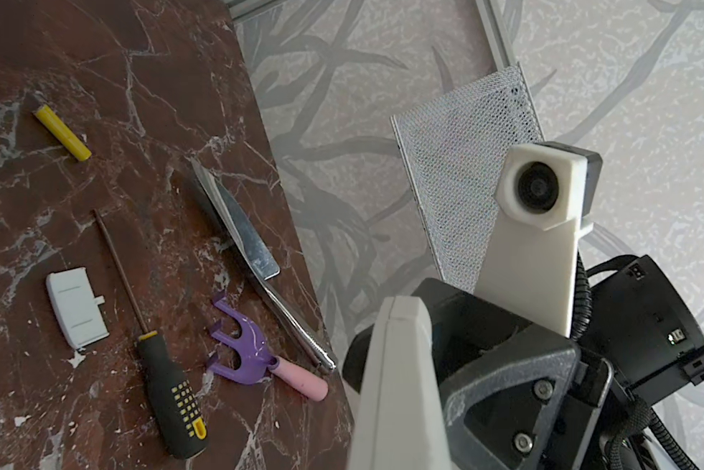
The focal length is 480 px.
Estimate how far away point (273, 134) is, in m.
0.774
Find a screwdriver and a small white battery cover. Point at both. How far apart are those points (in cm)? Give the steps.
Screwdriver: pixel (176, 411), depth ≈ 36.4 cm
Small white battery cover: pixel (70, 291), depth ≈ 32.8 cm
Gap in the image plane ≈ 10.3 cm
Depth gap = 36.4 - 32.8 = 3.6 cm
Total distance = √(gap in the image plane² + depth gap²) = √(10.3² + 3.6²) = 10.9 cm
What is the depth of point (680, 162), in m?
0.682
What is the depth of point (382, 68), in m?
0.745
